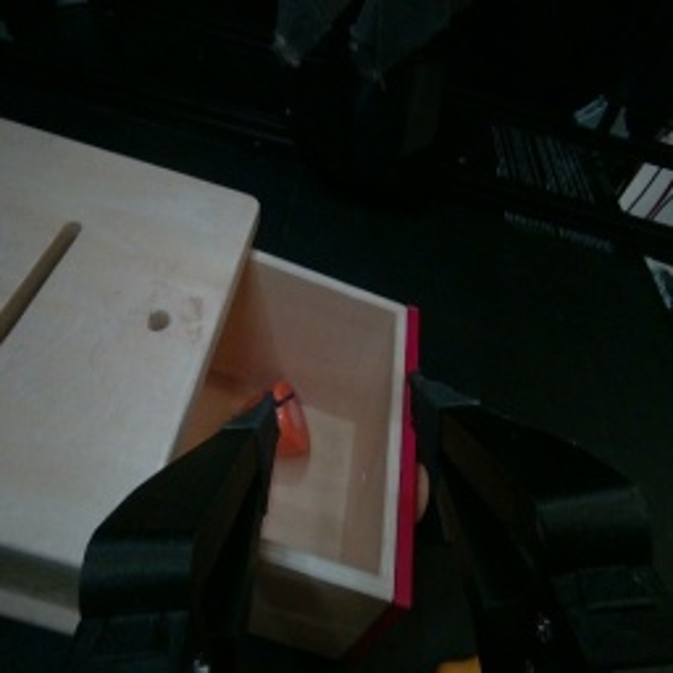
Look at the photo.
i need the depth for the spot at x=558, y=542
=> 7.2 centimetres
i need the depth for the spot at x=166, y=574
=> 6.9 centimetres
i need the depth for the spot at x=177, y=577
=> 6.9 centimetres
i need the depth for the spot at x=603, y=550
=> 7.2 centimetres
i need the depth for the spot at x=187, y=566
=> 6.9 centimetres
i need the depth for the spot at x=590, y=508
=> 7.3 centimetres
